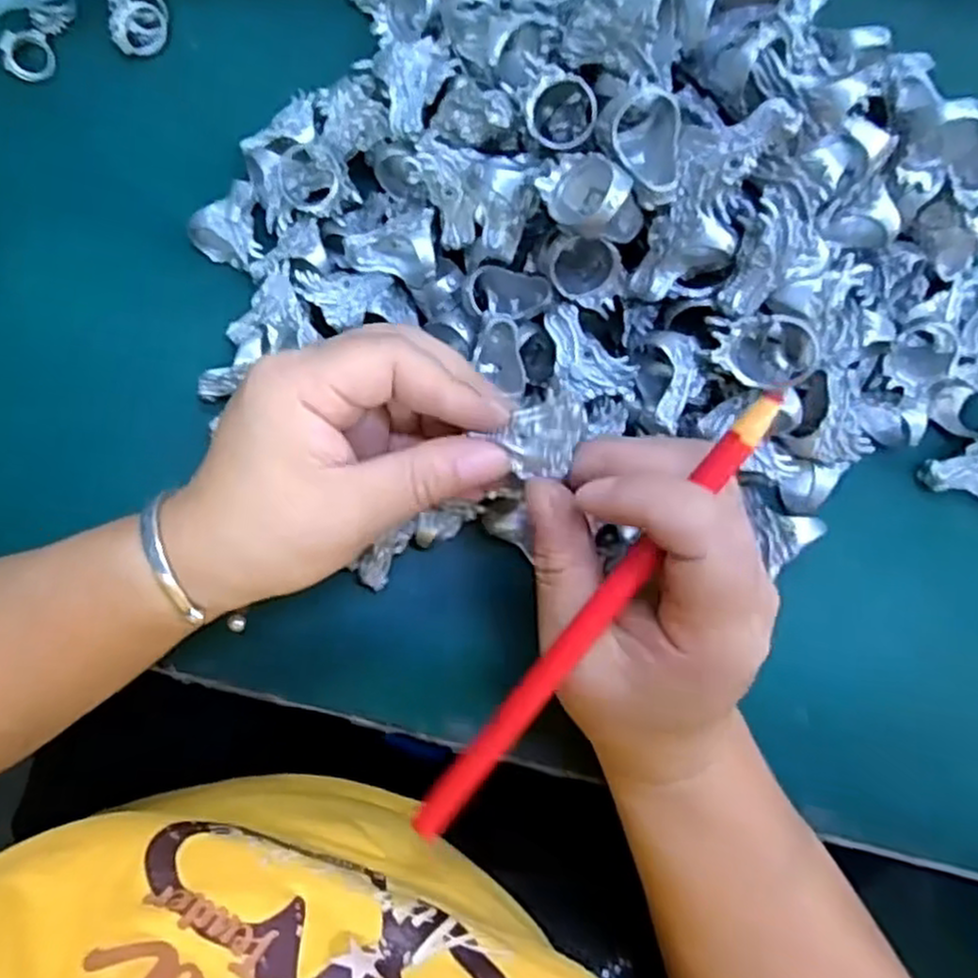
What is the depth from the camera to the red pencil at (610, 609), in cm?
22.0
